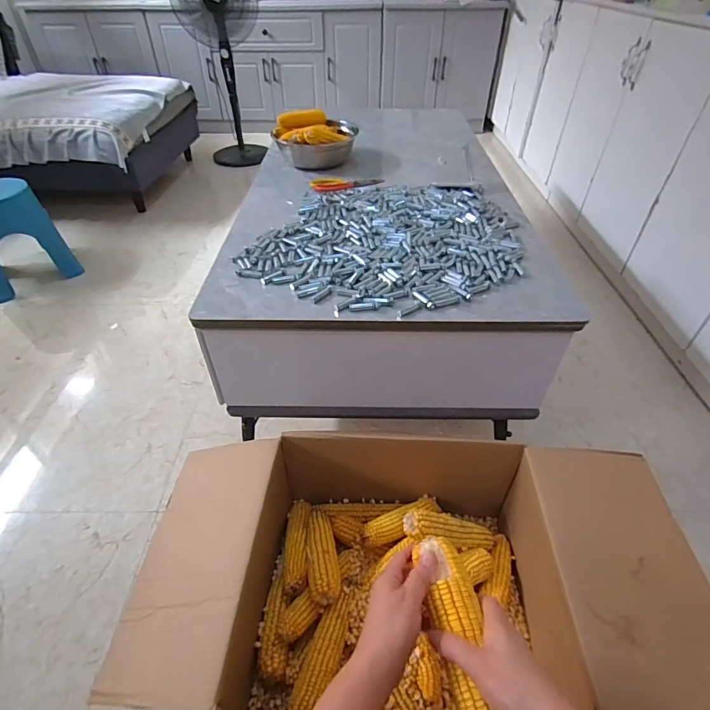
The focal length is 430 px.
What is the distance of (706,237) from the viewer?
1181 mm

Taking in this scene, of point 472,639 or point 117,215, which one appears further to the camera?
point 117,215

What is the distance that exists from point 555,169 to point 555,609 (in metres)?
2.035

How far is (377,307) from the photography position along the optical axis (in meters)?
0.753

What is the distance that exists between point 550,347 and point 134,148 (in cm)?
201.3

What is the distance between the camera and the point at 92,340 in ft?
4.699

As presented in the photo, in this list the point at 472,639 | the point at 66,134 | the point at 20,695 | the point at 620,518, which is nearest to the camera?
the point at 472,639

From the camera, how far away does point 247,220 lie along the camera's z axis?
1.004m

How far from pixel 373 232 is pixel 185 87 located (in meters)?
2.140

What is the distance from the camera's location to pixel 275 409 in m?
0.986

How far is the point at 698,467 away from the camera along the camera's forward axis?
107.9 cm

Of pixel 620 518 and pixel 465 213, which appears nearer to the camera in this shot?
pixel 620 518

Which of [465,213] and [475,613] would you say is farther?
[465,213]

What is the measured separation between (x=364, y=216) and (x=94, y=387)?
0.939 meters

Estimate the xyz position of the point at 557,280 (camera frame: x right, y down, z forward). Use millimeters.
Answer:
(390, -144, 823)

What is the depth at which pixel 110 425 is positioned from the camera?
3.853 ft

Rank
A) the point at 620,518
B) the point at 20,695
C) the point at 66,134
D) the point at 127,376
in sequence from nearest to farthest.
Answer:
the point at 620,518 → the point at 20,695 → the point at 127,376 → the point at 66,134

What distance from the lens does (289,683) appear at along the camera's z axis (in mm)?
660

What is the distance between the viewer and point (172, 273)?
5.668 ft

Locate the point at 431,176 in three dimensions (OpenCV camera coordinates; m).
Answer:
(0.208, -0.483, 1.157)

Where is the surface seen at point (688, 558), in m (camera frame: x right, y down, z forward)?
(0.483, 0.295, 0.618)

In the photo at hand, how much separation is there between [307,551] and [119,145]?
1.861 meters

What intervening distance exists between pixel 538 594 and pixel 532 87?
244.9cm
